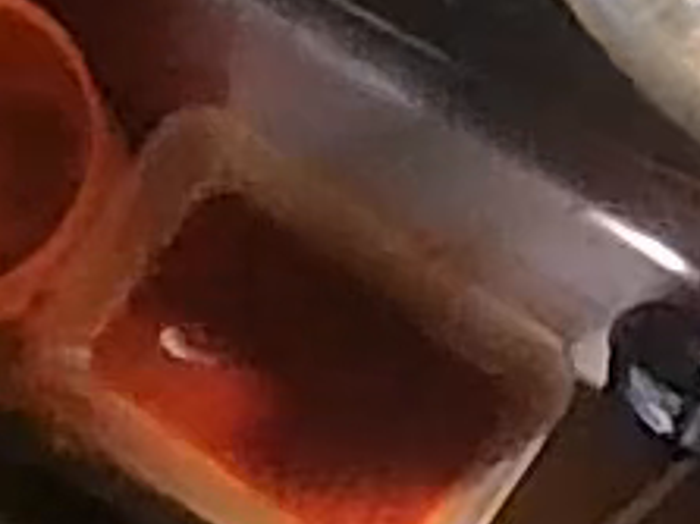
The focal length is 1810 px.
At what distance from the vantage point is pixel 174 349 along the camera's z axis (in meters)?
0.68

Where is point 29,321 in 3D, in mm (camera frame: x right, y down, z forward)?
(-116, 22, 656)

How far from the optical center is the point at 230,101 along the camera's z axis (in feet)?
2.13

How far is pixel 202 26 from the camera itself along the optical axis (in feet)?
2.10

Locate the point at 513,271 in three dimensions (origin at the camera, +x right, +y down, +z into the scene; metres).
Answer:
(0.057, 0.003, 0.631)

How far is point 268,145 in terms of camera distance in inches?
25.51

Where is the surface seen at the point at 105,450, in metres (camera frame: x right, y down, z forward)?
(-0.091, 0.070, 0.671)

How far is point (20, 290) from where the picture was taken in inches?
25.73

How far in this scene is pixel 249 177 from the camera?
660mm

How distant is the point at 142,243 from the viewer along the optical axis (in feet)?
2.20

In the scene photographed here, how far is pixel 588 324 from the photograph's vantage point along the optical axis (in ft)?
2.06

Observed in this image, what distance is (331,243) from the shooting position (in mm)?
668
